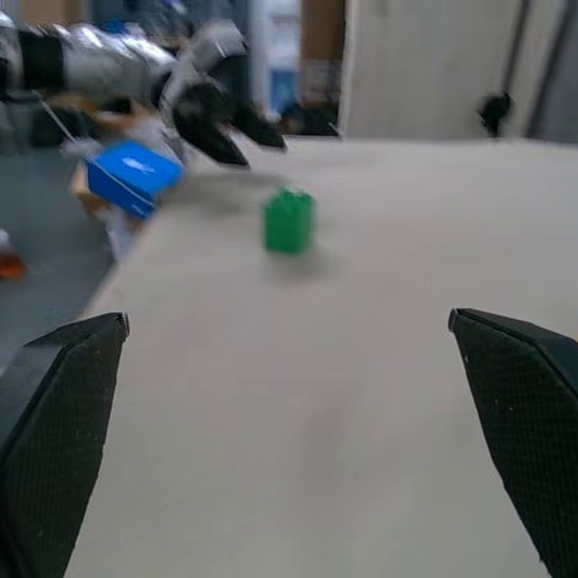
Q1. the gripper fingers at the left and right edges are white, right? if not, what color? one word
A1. Black

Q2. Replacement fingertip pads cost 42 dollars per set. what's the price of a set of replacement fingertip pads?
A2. A set costs 42 dollars.

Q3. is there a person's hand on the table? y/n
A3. No, no hand there.

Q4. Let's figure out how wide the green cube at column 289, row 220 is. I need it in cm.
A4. 3.9 cm

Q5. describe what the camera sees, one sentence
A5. A small green block sits on a pale tabletop between two black gripper fingers, with another robot arm and some clutter blurred in the background.

